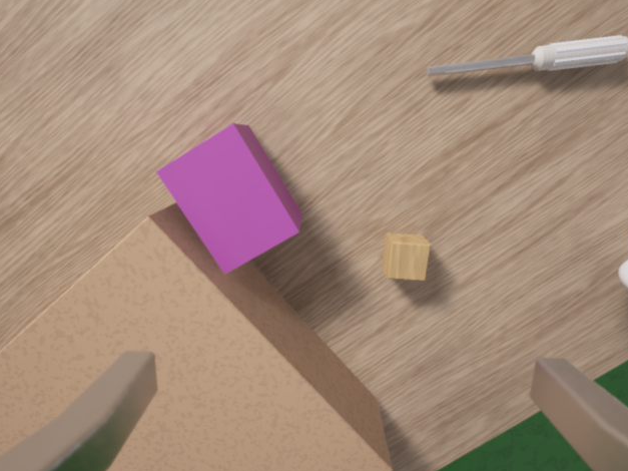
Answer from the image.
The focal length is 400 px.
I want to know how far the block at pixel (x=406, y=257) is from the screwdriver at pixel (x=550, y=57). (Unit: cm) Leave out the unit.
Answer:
14.3
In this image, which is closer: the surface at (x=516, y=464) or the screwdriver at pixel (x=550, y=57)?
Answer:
screwdriver at pixel (x=550, y=57)
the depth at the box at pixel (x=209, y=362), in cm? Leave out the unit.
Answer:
22.2
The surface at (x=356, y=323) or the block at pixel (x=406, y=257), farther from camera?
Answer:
surface at (x=356, y=323)
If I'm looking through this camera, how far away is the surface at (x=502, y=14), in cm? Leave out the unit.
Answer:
23.9
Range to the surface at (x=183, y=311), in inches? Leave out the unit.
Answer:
8.4
